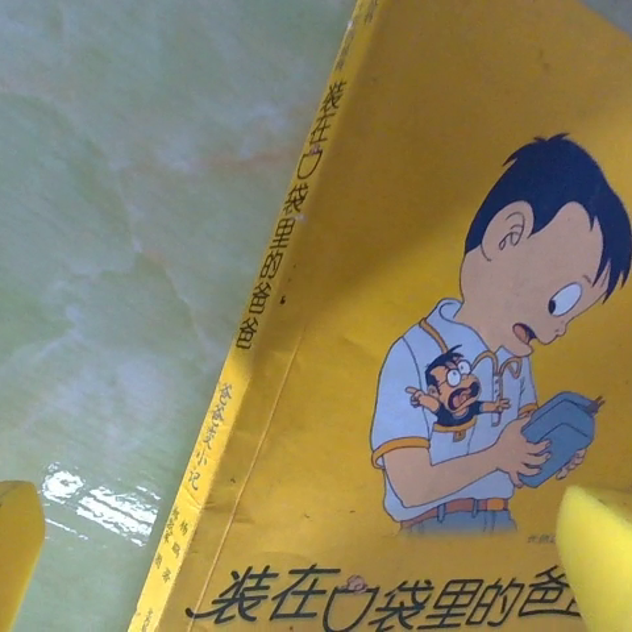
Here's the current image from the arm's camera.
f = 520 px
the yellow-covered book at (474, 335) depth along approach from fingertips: 0.038 metres
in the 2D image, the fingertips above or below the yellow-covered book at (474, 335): below
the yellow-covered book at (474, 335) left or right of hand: right
